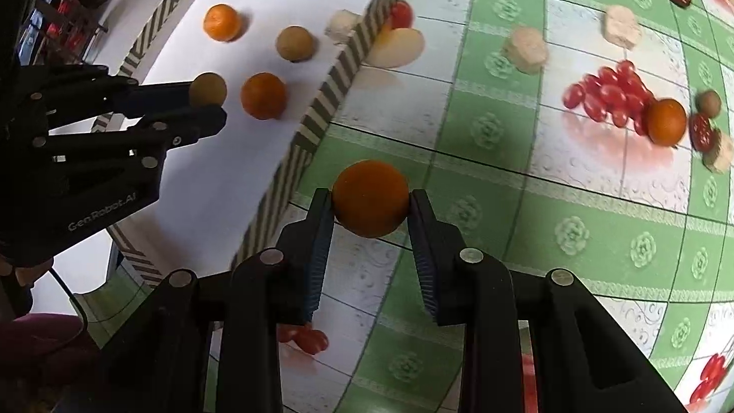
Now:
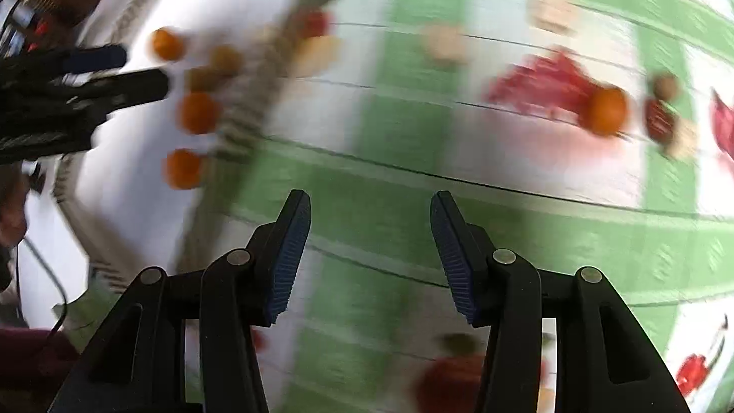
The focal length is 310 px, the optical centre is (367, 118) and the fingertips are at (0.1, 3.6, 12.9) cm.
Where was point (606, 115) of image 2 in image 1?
[665, 124]
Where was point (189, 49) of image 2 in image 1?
[250, 28]
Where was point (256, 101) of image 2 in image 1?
[336, 87]
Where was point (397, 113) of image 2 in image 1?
[475, 109]
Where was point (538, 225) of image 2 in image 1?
[601, 222]
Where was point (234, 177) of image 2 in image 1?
[304, 165]
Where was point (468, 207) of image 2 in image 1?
[541, 203]
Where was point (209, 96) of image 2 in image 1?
[279, 79]
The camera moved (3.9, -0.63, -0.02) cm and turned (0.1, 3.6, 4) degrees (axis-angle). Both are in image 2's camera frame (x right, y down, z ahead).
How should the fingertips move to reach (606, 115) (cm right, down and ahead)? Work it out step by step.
Match in image 1: (665, 124)
Lens distortion: too large to triangulate
Depth by eye ≈ 13.6 cm
Right of the camera ≈ 13.3 cm
Down from the camera ≈ -0.2 cm
From the fingertips = (right, down, depth) − fingertips = (13.3, -0.2, 13.6) − (0.1, 3.6, 12.9) = (13.2, -3.8, 0.7) cm
Between the fingers? no
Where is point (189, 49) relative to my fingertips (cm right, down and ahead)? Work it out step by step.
Match in image 1: (250, 28)
Lens distortion: too large to triangulate
Depth by eye ≈ 25.0 cm
Right of the camera ≈ -16.6 cm
Down from the camera ≈ -6.4 cm
From the fingertips = (right, down, depth) − fingertips = (-16.6, -6.4, 25.0) − (0.1, 3.6, 12.9) = (-16.7, -10.0, 12.1) cm
Between the fingers? no
